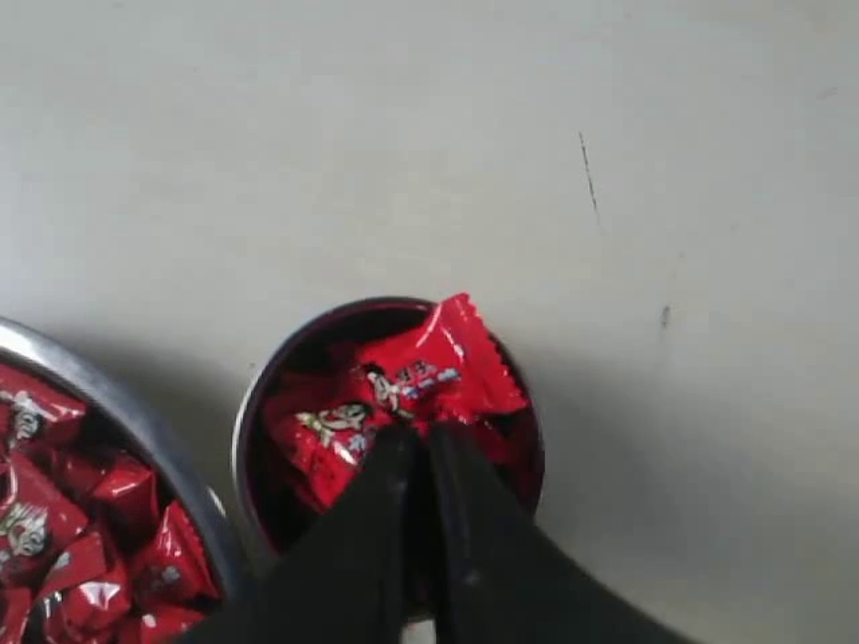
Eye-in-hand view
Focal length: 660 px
> To drop the steel bowl @ [31, 352] out of the shot soonest, which way should the camera pan, left or right?
A: right
B: left
A
> If this photo were placed immediately to the left of another photo, would the red candy @ [171, 569] be closer to the join than to this photo's outer edge?
A: no
B: yes
A
